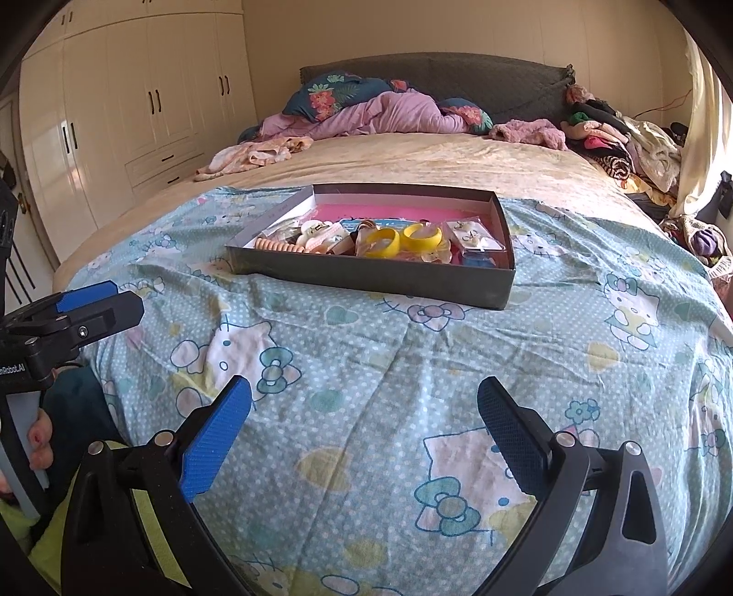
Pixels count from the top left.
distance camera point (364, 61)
approx. 1.610 metres
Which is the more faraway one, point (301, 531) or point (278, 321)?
point (278, 321)
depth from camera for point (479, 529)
approx. 0.104 metres
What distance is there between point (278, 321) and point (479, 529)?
approx. 0.222 metres
